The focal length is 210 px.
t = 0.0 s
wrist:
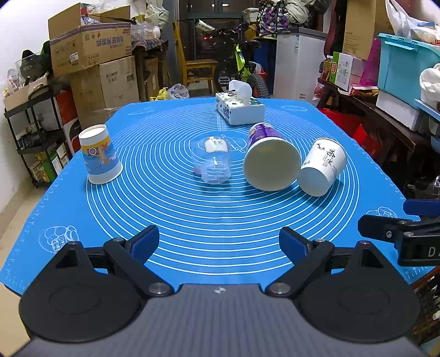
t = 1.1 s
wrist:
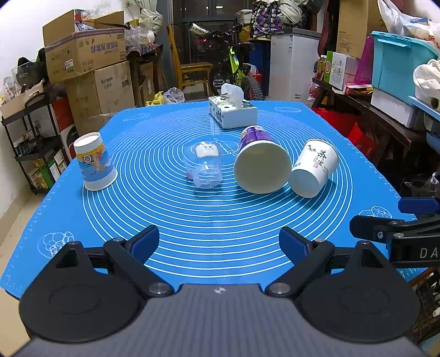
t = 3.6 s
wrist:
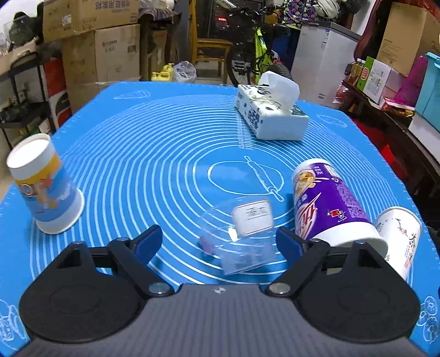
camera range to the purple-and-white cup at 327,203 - 5.8 in
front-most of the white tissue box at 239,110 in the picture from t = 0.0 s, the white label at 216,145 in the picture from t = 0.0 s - the white label
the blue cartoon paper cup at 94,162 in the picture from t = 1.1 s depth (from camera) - 11.3 in
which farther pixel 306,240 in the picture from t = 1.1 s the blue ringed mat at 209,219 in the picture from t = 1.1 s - the blue ringed mat at 209,219 in the picture from t = 1.1 s
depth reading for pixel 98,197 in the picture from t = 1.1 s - 11.6 in
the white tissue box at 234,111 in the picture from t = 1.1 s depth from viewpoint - 18.0 in
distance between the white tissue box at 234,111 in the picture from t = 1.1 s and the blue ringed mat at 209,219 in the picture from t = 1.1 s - 11.5 in
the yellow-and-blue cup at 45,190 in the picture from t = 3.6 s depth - 5.2 in
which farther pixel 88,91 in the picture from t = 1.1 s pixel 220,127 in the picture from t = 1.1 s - pixel 88,91 in the picture from t = 1.1 s
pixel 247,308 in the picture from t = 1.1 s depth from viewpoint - 2.0 in
